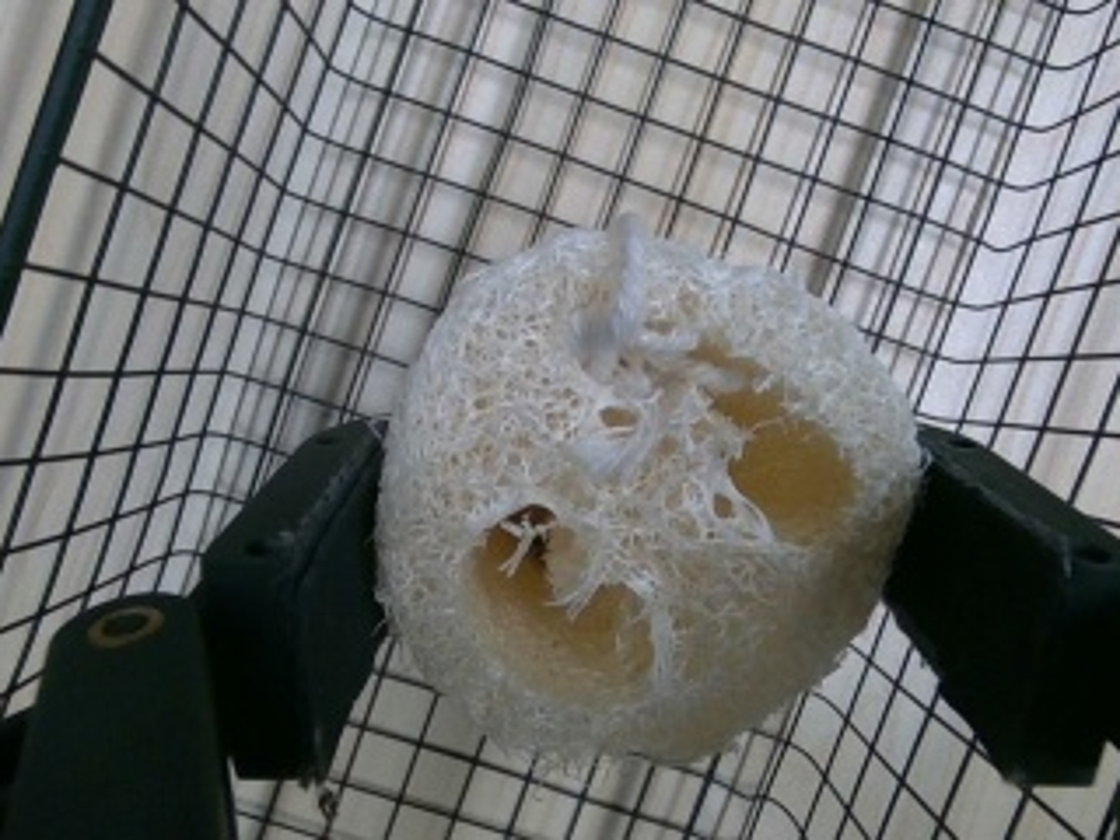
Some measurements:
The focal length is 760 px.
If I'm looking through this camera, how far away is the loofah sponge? 77 mm.
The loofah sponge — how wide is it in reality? About 57 mm, judging by the image.
